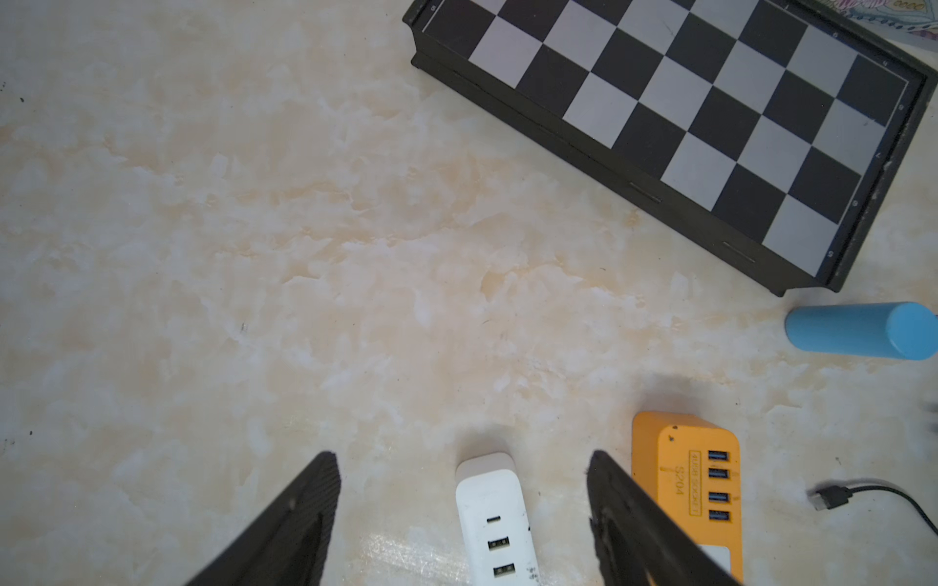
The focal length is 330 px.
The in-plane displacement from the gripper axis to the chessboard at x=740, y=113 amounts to 176 millimeters right and 86 millimeters up.
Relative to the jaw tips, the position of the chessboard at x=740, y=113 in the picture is higher.
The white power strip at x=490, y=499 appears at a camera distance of 195 millimeters.
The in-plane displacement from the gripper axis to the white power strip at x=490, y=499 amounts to 15 millimeters right and 106 millimeters down.
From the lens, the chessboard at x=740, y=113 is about 209 millimeters away.
